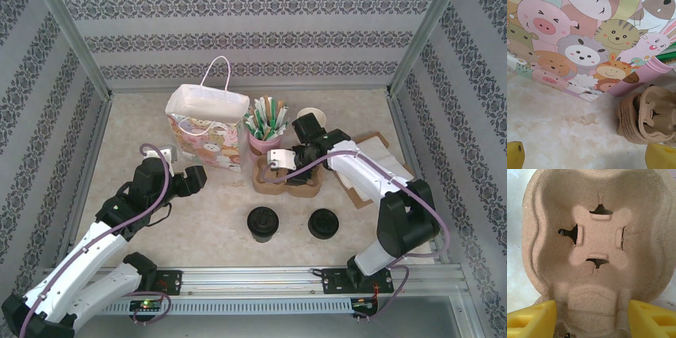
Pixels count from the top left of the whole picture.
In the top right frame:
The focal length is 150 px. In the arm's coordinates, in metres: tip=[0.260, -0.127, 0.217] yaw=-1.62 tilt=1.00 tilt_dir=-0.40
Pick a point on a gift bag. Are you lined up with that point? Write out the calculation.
Gift bag: pixel (578, 46)
Going straight down, the gripper lands at: (527, 161)
Offset right in the image ≈ 0.016 m
Offset up in the image ≈ 0.133 m
Image right, in the arm's axes = (cos(yaw), sin(yaw)) = (cos(-1.62), sin(-1.62)) = (-0.049, -0.999)
Image up, in the arm's axes = (-sin(yaw), cos(yaw)) = (0.999, -0.049)
Move = offset right × image right + offset up × image up = 0.016 × (-0.049, -0.999) + 0.133 × (0.999, -0.049) = (0.132, -0.023) m
New position = tip + move = (0.260, -0.127) + (0.132, -0.023) = (0.392, -0.150) m
Length of the move = √(0.132² + (-0.023)²) = 0.134 m
Lined up (within 0.02 m)? 0.134 ≥ 0.02, so no
